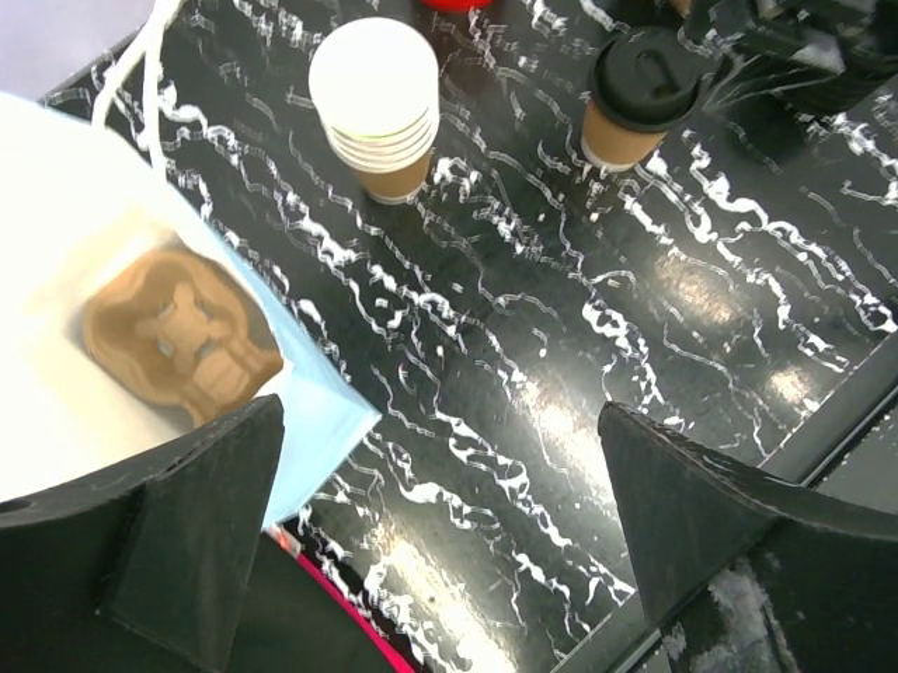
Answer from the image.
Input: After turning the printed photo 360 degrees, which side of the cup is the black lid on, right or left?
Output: Right
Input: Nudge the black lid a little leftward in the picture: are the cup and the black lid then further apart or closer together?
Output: Closer together
